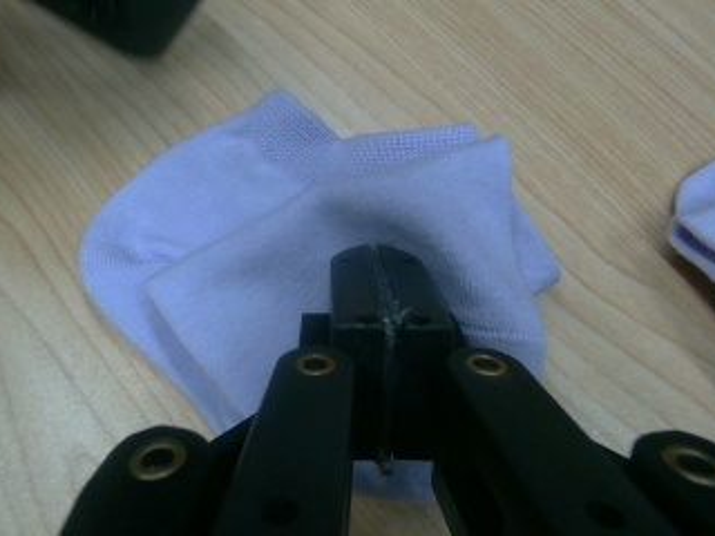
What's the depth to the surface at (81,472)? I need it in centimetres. 9.7 centimetres
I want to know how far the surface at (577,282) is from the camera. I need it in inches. 5.0 inches
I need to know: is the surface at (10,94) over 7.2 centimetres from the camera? yes
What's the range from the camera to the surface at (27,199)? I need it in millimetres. 120 millimetres
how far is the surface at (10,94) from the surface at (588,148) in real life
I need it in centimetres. 16.7 centimetres
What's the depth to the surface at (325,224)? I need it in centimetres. 9.4 centimetres
